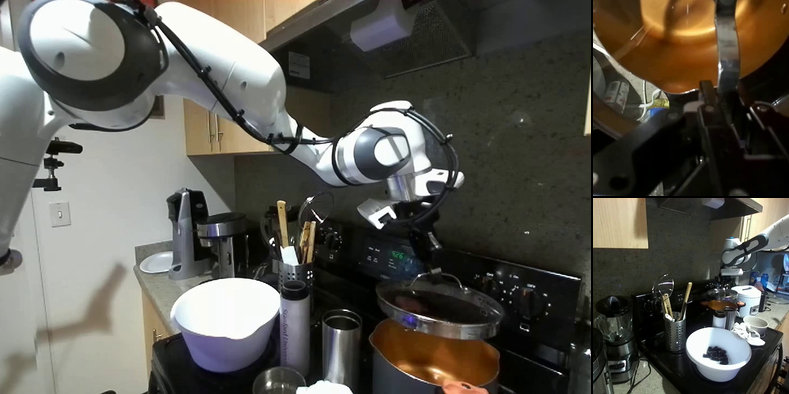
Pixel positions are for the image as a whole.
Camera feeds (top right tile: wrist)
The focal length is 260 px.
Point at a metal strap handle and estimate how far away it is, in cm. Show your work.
Location: (727, 47)
Opposite edges: (716, 39), (737, 38)
Size in the image = sqrt((737 - 716)^2 + (39 - 38)^2) = 21 px
Real size: about 1.2 cm
Depth = focal length * real size / size in the image = 260 * 1.2 / 21 = 14.9 cm
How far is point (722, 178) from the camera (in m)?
0.075
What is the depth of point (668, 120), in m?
0.116
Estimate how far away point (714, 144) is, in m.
0.094
